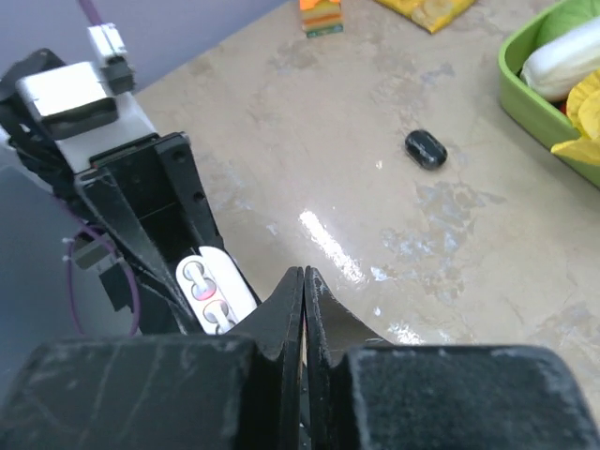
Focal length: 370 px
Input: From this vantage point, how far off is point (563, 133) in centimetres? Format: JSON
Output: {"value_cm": 44.8}
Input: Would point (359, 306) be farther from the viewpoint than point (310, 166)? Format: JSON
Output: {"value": false}
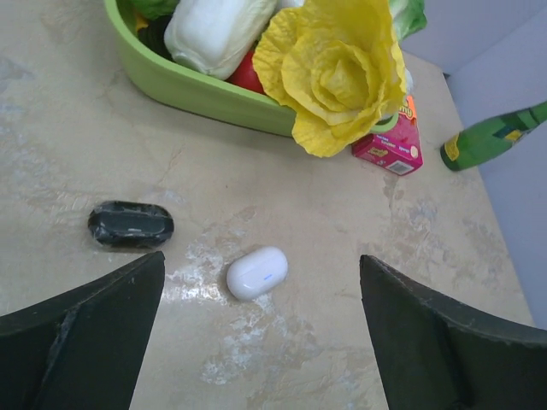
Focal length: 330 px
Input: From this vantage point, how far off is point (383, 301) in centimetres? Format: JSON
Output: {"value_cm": 11.5}
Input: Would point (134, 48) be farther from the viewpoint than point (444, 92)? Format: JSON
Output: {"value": false}
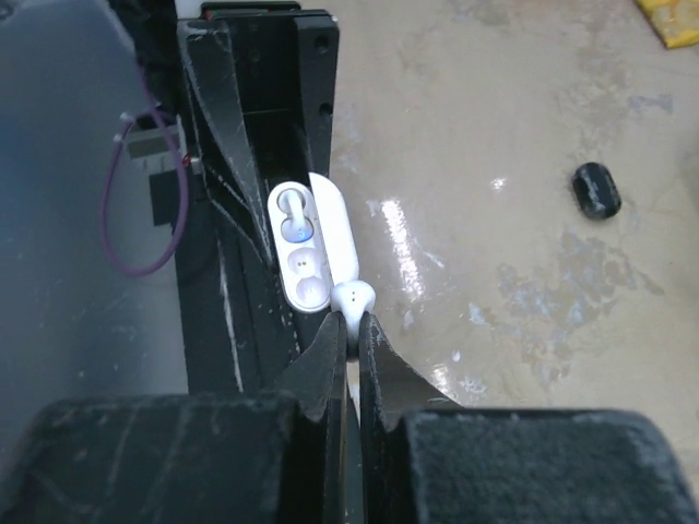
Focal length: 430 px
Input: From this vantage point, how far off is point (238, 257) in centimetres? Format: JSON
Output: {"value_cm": 45.3}
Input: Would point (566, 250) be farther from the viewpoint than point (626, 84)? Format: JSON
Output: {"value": false}
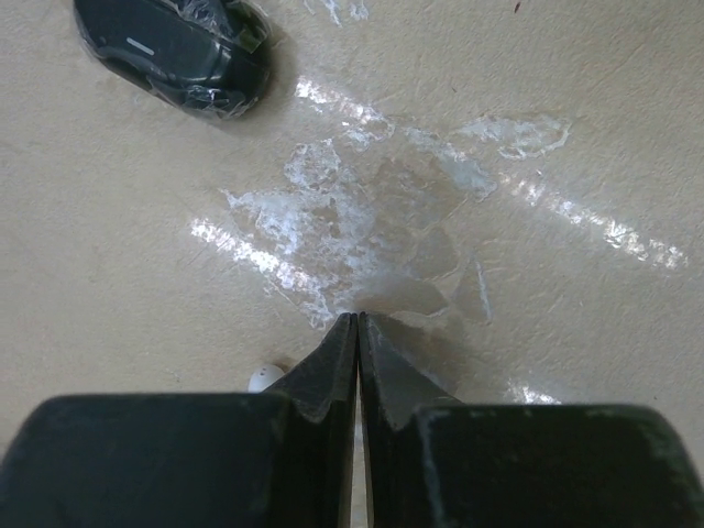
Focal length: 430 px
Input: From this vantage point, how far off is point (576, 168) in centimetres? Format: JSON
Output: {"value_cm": 13.3}
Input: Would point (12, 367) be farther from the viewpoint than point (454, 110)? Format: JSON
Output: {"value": true}
